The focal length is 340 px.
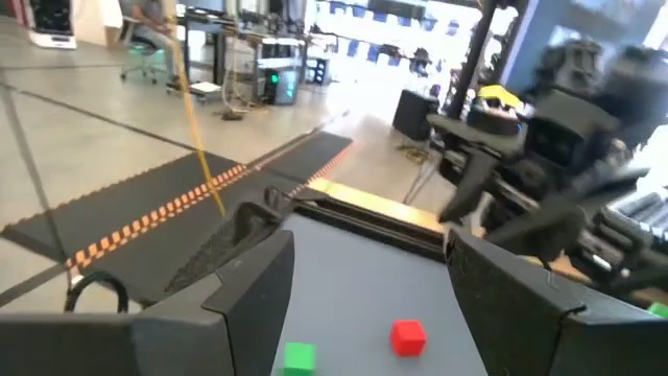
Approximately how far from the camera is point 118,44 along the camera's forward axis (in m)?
5.18

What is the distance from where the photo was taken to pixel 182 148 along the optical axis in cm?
280.0

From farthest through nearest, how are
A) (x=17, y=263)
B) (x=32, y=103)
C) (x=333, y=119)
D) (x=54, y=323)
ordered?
(x=333, y=119), (x=32, y=103), (x=17, y=263), (x=54, y=323)

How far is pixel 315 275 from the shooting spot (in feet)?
1.63

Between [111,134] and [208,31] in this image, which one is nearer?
[111,134]

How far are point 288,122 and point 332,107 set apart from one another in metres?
1.26

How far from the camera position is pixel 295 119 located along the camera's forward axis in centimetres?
410.0

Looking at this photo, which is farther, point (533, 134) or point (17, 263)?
point (17, 263)

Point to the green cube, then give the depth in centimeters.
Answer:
(300, 358), 33.6 centimeters

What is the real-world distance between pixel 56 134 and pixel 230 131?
1.36 meters

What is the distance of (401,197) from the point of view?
2.71 meters

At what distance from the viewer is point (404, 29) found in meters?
4.88

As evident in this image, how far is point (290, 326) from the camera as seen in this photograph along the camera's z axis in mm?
408

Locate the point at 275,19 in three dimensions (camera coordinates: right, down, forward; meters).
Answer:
(-0.832, -2.315, 4.534)

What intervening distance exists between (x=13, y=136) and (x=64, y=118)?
1.623ft

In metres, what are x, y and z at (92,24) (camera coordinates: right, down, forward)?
(-3.691, -2.515, 5.049)

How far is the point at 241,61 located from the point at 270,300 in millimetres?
4829

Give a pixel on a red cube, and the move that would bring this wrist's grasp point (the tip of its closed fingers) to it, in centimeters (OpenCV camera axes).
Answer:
(407,334), offset (7.3, 14.8, 28.4)

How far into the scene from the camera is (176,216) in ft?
6.37
